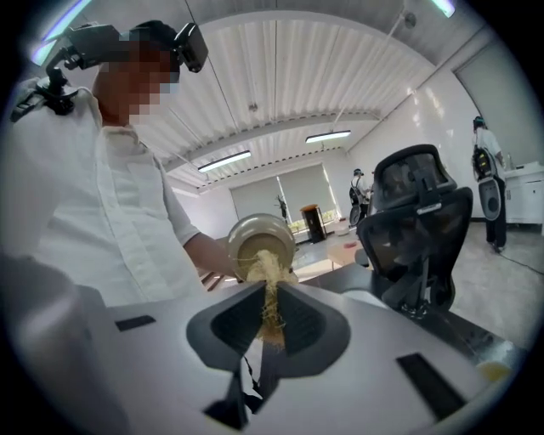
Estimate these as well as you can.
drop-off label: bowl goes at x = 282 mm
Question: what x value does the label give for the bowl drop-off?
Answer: The label gives x = 282 mm.

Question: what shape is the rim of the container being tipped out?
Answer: The rim is round.

Question: Less than 0.88 m between the lens and the spot at pixel <256, 110>? Write 1 for yes and 0 for no.
Answer: 0

Question: For my depth test, please say which of the spot at pixel <255, 204> and the spot at pixel <231, 138> is the farther object.
Answer: the spot at pixel <255, 204>

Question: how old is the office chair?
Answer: Can't tell the chair's age from a photo.

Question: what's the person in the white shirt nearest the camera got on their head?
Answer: a dark cap with a head-mounted device

